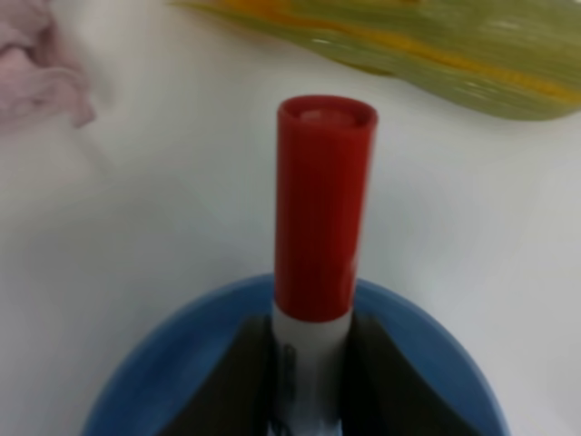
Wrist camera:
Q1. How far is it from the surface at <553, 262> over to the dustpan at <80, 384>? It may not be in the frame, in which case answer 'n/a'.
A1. n/a

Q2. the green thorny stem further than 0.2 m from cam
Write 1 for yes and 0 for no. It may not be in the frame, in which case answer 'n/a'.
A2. n/a

Q3. What's the distance from my viewpoint to the marker pen? It may not be in the frame, in which case answer 'n/a'.
A3. about 0.088 m

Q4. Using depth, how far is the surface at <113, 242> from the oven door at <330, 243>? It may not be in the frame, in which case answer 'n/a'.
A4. n/a

Q5. Tell me how far into the scene the surface at <171, 90> sits, measured from the camera.
A5. about 0.222 m

